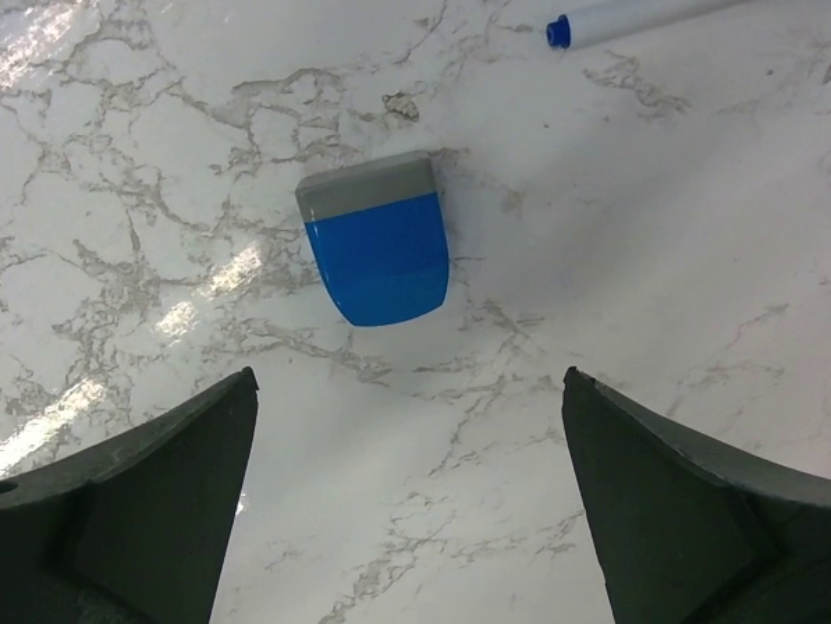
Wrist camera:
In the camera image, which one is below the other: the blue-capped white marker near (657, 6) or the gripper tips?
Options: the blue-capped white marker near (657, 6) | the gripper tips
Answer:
the gripper tips
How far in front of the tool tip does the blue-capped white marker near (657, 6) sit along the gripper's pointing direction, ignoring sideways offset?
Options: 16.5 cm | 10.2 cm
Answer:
10.2 cm
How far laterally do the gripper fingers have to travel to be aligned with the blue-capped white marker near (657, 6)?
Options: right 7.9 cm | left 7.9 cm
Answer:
right 7.9 cm
